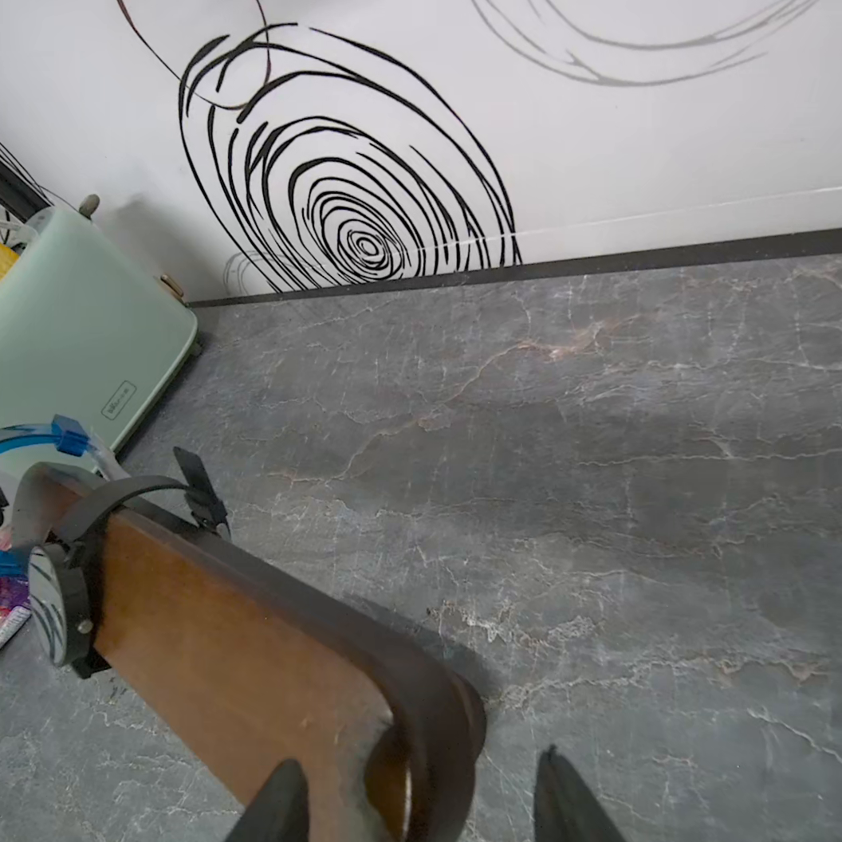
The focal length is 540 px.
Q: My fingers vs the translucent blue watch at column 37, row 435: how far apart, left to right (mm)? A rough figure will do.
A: left 173
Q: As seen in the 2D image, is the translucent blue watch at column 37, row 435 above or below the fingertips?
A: above
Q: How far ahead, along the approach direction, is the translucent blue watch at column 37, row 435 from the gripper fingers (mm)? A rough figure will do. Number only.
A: 158
